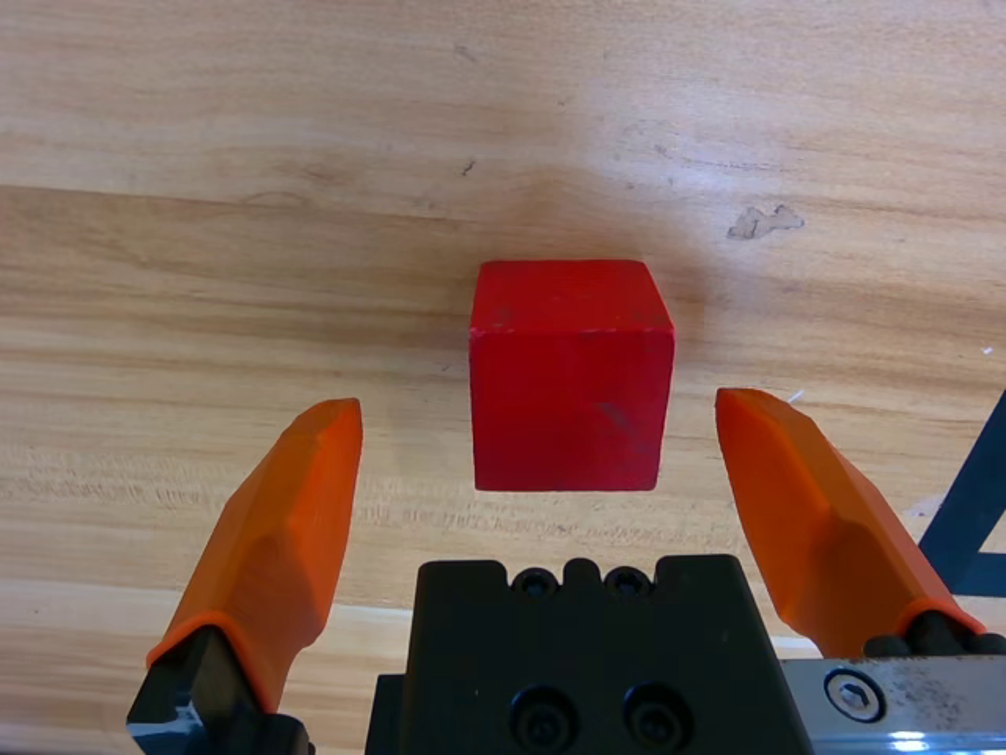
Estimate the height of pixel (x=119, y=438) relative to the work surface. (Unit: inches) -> 0.0 inches
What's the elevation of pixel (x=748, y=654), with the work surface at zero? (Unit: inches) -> 4.1 inches
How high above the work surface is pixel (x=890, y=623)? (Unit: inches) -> 3.5 inches
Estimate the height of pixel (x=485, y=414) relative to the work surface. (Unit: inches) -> 1.6 inches
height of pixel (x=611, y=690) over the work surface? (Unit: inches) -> 4.2 inches
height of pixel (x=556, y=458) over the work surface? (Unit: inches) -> 1.6 inches
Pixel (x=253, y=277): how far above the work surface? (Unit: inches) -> 0.0 inches
